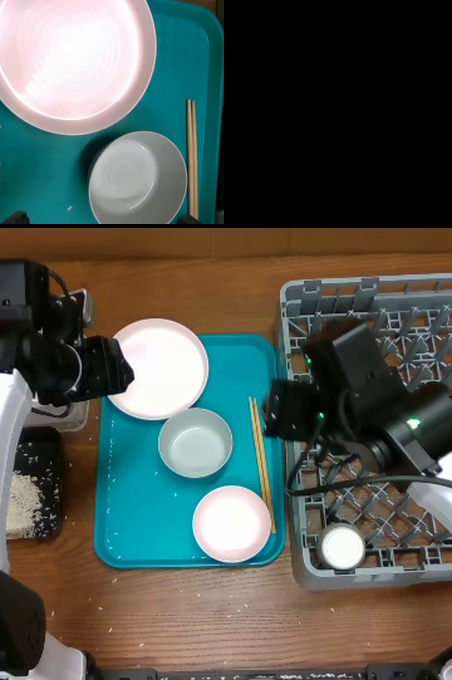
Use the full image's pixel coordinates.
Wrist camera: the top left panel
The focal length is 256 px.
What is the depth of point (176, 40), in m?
0.332
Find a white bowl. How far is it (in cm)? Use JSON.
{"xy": [136, 185], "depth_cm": 32.3}
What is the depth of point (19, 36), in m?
0.257
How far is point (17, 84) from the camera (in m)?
0.261
